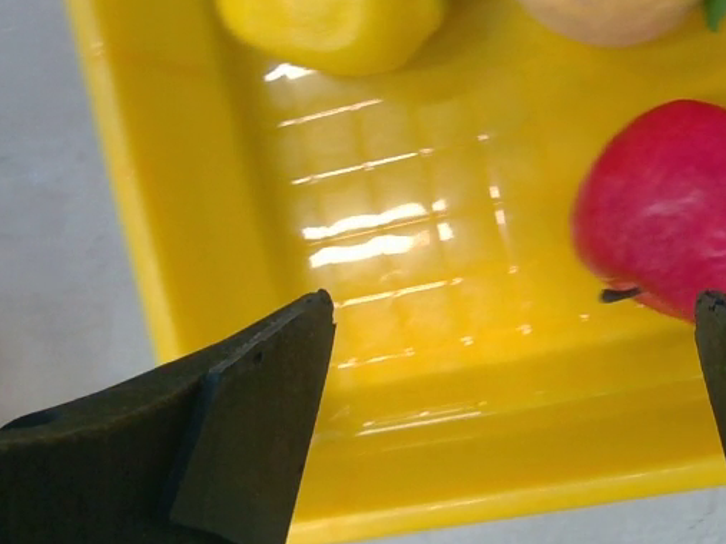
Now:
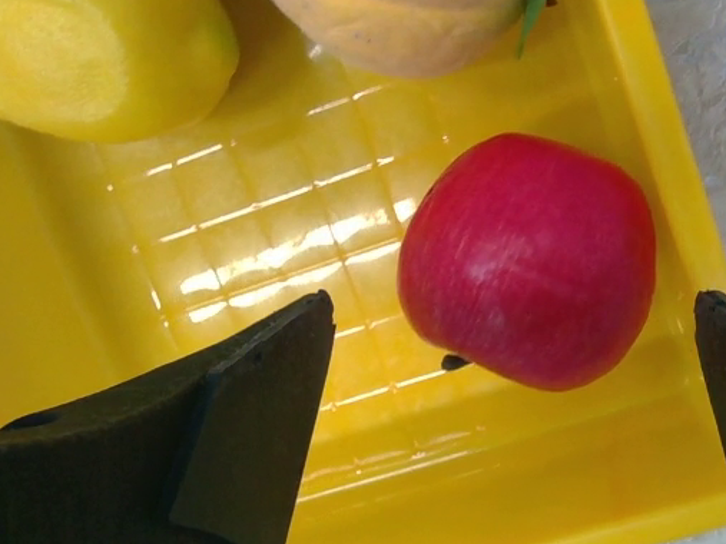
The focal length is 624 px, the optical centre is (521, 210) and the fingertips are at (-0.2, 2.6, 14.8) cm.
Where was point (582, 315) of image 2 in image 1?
out of view
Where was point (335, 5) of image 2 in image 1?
out of view
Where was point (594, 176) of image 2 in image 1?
out of view
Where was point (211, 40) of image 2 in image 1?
out of view
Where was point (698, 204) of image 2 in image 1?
out of view
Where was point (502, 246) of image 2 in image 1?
[693, 185]
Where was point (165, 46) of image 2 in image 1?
out of view
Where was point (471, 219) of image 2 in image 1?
[664, 162]
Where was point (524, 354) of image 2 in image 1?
[697, 282]
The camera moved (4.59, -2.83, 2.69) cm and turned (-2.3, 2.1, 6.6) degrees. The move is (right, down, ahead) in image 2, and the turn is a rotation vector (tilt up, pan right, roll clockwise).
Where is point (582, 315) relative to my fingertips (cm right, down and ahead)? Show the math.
Match in image 1: out of view, so can't triangulate
Depth by eye: about 15.7 cm
Right of the camera = (x - centre x) * depth / focal length = (582 - 521) * 15.7 / 624 = 1.5 cm
Down from the camera = (y - centre y) * depth / focal length = (315 - 210) * 15.7 / 624 = 2.6 cm
Offset = (right, down, depth) - fingertips = (1.5, 2.6, 15.7) - (-0.2, 2.6, 14.8) = (1.7, 0.0, 0.9) cm
Between the fingers? maybe
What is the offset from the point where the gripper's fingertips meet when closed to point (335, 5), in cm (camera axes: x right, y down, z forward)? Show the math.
Match in image 1: out of view, so can't triangulate
Depth by eye: about 16.0 cm
Right of the camera = (x - centre x) * depth / focal length = (335 - 521) * 16.0 / 624 = -4.8 cm
Down from the camera = (y - centre y) * depth / focal length = (5 - 210) * 16.0 / 624 = -5.3 cm
Offset = (right, down, depth) - fingertips = (-4.8, -5.3, 16.0) - (-0.2, 2.6, 14.8) = (-4.6, -7.9, 1.2) cm
Between the fingers? no
